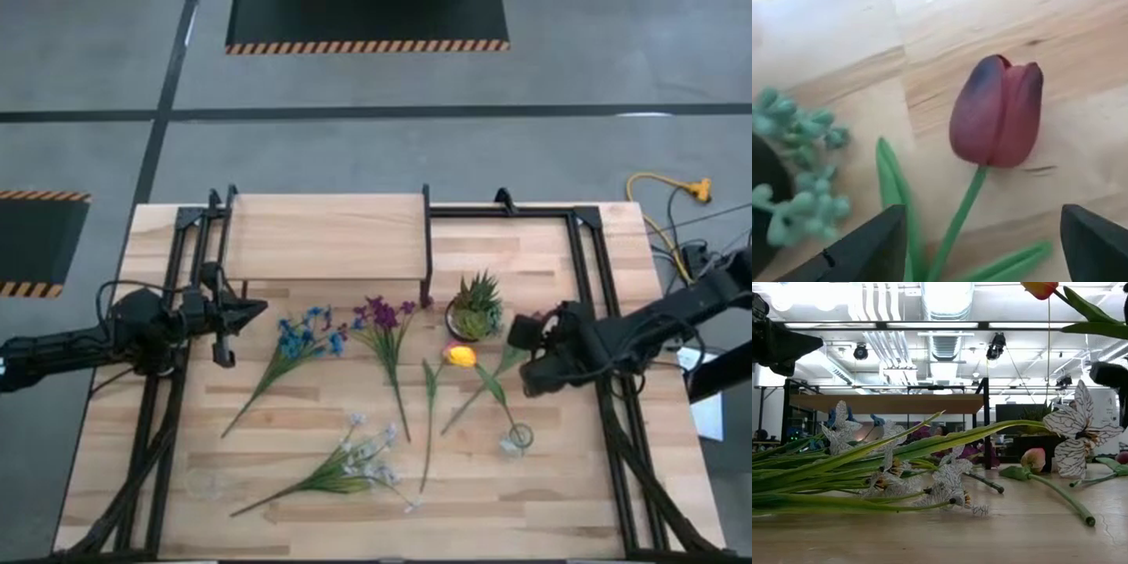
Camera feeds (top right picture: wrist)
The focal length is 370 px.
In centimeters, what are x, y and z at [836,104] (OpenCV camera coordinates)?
(-5.5, -2.0, 20.3)

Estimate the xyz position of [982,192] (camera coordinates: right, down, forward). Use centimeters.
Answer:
(2.0, 2.4, 17.1)

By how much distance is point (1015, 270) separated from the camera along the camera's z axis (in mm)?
159

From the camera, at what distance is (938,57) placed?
0.191 meters

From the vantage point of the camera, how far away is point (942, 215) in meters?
0.175

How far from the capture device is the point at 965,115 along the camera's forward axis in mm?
150

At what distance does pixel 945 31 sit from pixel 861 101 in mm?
57

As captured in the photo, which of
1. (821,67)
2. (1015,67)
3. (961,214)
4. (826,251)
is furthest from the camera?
(821,67)

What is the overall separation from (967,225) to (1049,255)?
0.129 feet

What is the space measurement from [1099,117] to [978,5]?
0.270 ft

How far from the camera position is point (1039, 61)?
175mm

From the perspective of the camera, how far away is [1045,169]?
165 millimetres

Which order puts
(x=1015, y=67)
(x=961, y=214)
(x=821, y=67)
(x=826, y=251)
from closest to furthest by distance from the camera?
(x=826, y=251), (x=1015, y=67), (x=961, y=214), (x=821, y=67)

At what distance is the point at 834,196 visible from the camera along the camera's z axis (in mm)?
193

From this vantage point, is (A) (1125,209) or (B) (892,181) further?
(B) (892,181)

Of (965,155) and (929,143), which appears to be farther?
(929,143)

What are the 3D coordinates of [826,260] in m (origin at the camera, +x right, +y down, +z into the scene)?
(-0.021, 0.023, 0.070)

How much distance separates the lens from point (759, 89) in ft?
0.724

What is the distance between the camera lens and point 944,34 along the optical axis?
0.631 ft

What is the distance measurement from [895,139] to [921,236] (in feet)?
0.166

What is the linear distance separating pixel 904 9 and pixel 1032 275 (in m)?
0.149

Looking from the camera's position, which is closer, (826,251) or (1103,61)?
(826,251)

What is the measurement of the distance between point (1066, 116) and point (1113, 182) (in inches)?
1.41
